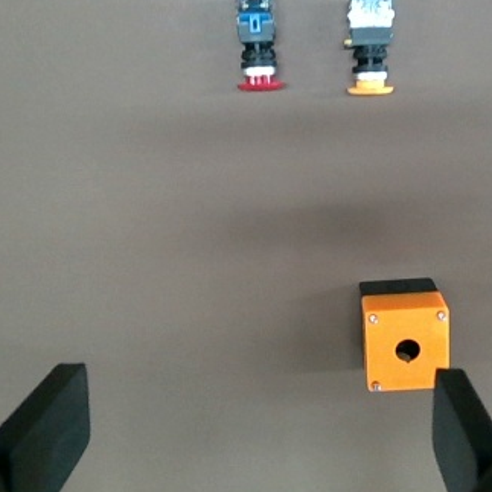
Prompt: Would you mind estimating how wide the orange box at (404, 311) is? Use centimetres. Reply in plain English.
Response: The estimated width of the orange box at (404, 311) is 7.2cm.

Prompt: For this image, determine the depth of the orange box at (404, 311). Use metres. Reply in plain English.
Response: The orange box at (404, 311) is at a depth of 0.504m.

